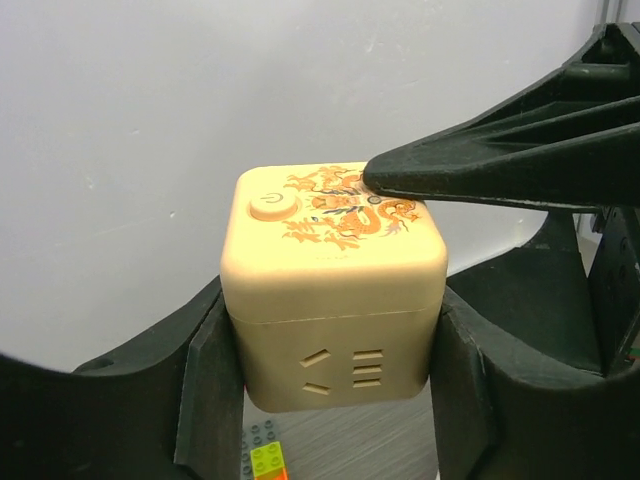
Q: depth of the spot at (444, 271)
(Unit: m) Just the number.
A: 0.104
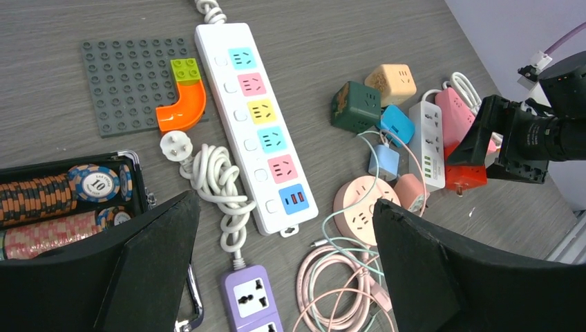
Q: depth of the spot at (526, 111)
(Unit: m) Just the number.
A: 0.411
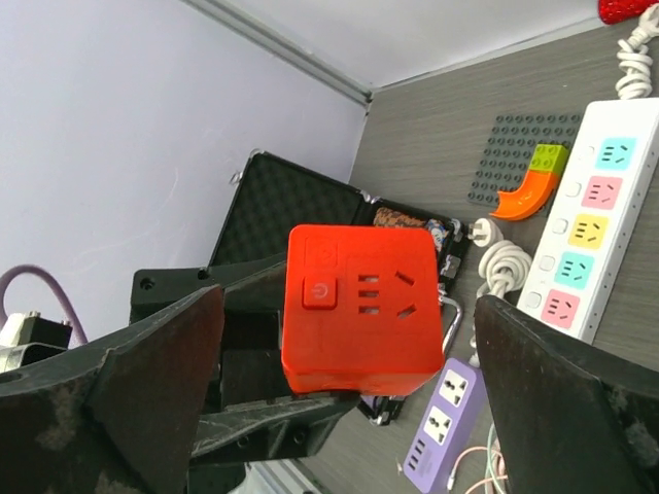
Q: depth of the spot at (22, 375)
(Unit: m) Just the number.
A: 0.079
